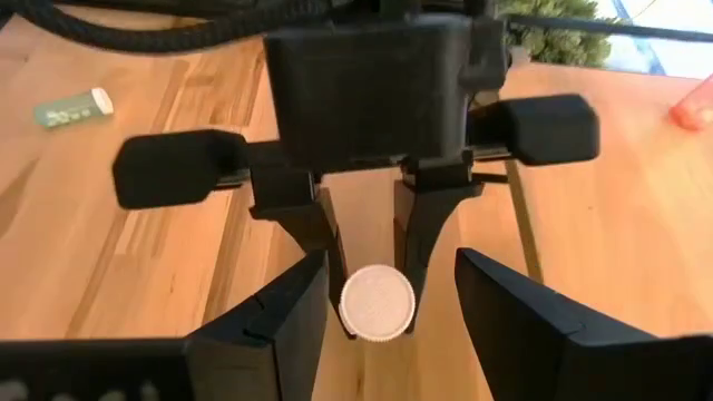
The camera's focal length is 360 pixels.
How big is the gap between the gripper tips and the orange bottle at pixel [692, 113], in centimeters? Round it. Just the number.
25
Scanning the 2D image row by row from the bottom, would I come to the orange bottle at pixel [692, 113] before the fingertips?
no
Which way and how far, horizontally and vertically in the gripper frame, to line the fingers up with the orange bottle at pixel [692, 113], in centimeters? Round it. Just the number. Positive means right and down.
20, -3
